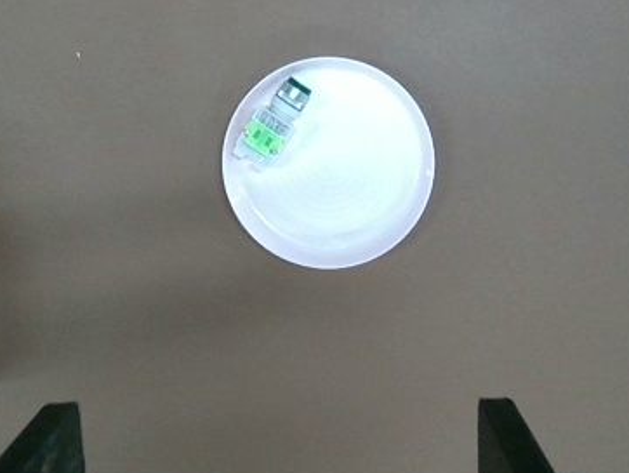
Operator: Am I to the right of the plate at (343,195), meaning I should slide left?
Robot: No.
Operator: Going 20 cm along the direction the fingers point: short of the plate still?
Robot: Yes.
